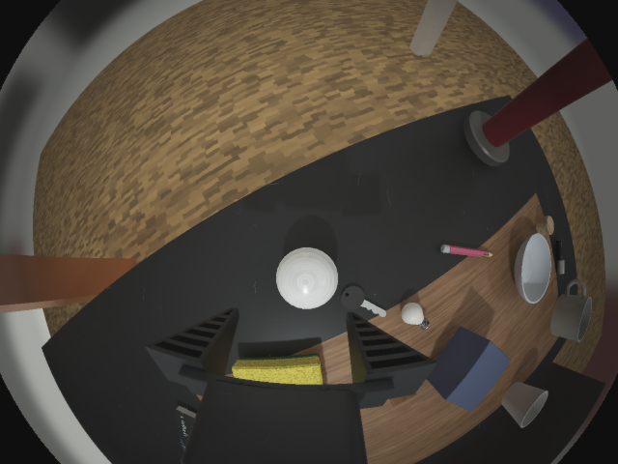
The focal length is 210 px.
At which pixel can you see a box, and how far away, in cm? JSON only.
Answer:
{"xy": [467, 368], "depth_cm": 14.5}

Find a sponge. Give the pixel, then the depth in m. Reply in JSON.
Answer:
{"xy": [281, 369], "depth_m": 0.183}

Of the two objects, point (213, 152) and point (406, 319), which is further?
point (213, 152)

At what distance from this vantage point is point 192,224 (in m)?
1.185

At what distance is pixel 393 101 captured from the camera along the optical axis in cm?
122.2

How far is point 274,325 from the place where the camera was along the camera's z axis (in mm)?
215

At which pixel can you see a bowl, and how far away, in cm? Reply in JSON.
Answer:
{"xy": [533, 268], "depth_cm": 19.8}

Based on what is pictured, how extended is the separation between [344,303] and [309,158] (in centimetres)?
111.0

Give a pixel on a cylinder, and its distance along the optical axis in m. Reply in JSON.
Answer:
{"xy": [544, 225], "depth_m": 0.189}

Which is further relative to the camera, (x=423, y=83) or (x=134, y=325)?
(x=423, y=83)

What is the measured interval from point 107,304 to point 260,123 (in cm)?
131.0

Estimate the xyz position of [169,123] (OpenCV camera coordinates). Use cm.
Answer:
(-112.0, -87.2, 128.1)

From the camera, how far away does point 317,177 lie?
0.229 m

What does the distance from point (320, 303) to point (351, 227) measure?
0.294 feet

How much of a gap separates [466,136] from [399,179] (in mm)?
147

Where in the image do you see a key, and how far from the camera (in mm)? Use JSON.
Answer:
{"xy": [358, 301], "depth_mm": 211}

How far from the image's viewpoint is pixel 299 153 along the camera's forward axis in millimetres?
1202

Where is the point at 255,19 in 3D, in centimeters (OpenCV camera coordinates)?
(-57.7, -228.3, 139.9)

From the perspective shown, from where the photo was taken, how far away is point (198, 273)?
0.224m

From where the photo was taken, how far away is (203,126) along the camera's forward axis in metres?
1.256

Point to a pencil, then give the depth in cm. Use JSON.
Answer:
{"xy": [464, 251], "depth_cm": 20.5}

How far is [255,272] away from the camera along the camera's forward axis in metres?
0.222
